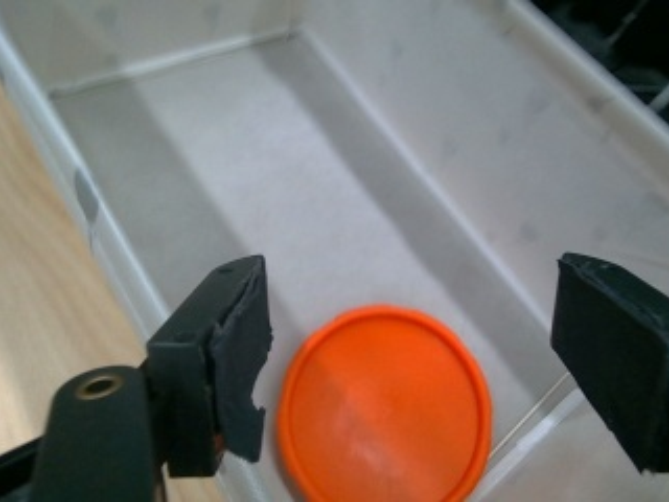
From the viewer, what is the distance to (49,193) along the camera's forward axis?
1.213 feet

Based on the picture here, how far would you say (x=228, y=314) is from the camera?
78mm

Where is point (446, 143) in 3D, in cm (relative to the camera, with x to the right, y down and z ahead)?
(9.9, -9.5, 39.2)

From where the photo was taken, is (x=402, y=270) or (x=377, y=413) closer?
(x=377, y=413)

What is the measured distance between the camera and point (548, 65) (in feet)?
0.91

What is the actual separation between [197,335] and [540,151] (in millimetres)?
310

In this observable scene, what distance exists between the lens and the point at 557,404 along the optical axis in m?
0.34

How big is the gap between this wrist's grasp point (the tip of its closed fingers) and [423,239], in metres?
0.29

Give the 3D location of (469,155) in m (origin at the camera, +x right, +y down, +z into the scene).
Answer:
(0.114, -0.080, 0.375)

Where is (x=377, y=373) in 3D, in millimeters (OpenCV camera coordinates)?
(31, 88, 326)

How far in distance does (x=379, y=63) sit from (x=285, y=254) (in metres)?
0.20

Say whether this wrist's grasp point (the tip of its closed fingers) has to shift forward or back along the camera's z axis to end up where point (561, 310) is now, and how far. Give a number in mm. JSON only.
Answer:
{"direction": "back", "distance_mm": 19}

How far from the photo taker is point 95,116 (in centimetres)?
40.7

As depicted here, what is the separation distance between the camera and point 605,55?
5.570ft

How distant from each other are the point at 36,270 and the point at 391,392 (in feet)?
0.88

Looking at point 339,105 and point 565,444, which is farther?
point 339,105

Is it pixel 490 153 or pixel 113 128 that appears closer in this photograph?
pixel 490 153

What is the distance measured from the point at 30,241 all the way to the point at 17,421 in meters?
0.13

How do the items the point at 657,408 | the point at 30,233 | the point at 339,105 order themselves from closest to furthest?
the point at 657,408 → the point at 30,233 → the point at 339,105

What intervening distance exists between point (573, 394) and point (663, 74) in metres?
1.82

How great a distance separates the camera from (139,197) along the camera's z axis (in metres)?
0.38

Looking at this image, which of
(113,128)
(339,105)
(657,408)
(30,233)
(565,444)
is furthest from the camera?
(339,105)

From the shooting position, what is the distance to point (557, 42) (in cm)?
26.1

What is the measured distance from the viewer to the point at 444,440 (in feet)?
1.02

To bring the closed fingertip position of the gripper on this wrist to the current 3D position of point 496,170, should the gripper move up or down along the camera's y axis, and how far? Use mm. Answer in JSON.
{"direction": "up", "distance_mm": 72}

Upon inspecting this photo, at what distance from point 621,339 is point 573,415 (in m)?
0.31

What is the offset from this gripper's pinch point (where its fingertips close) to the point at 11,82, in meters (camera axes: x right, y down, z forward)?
(-0.148, -0.074, 0.082)
